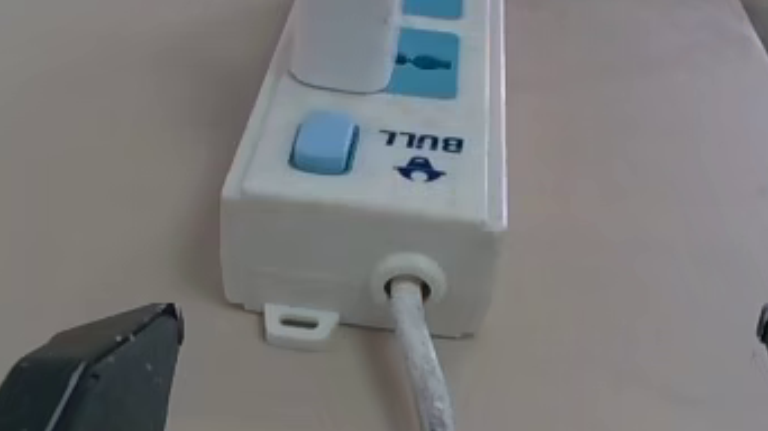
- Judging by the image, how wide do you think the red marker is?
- Can't see any red marker
